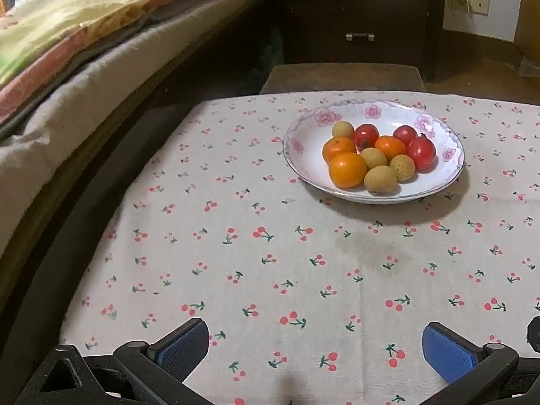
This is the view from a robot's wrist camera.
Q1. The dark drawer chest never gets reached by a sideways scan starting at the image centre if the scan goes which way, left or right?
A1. left

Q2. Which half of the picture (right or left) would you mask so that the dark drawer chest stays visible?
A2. left

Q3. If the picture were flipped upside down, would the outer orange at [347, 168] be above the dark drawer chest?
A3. yes

